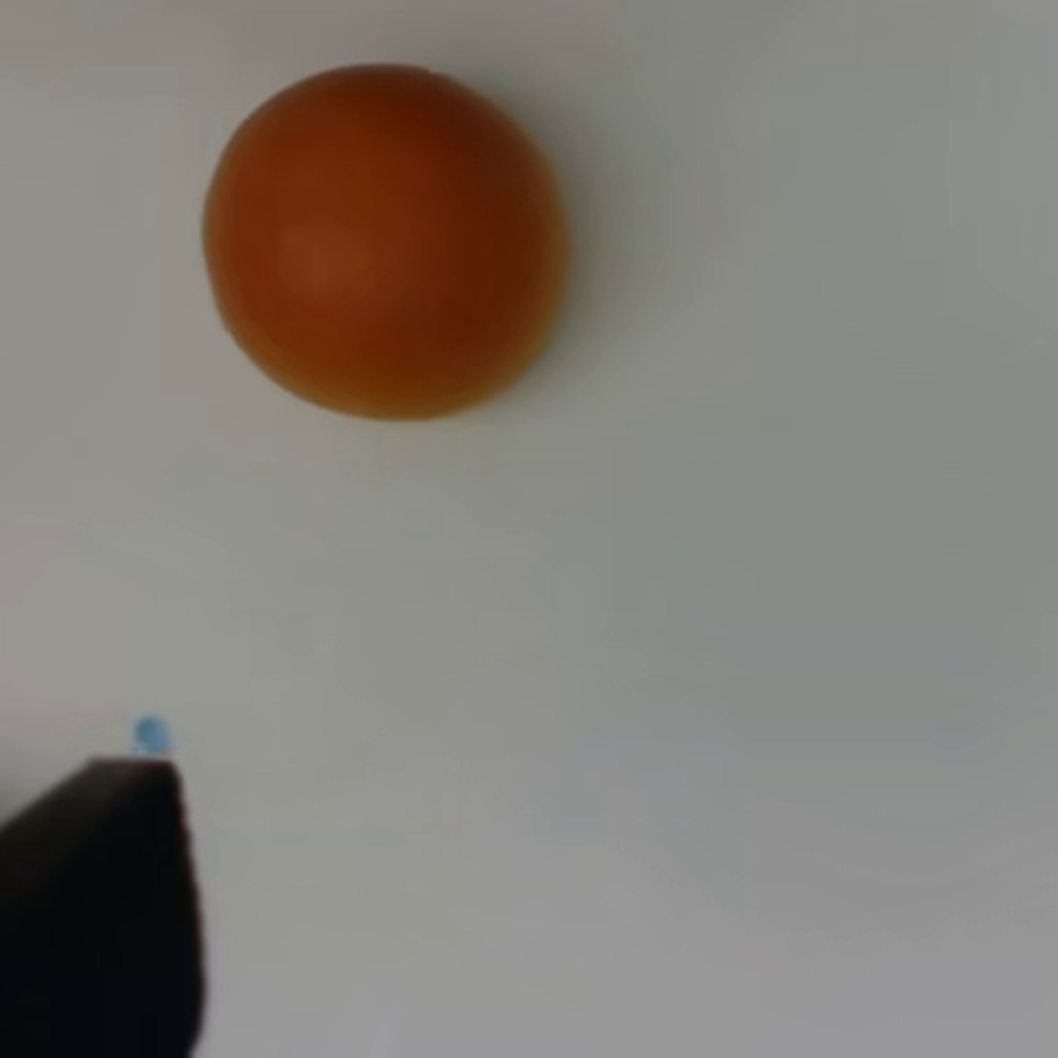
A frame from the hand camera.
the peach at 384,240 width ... 6.6 centimeters
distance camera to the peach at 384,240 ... 29.3 centimeters
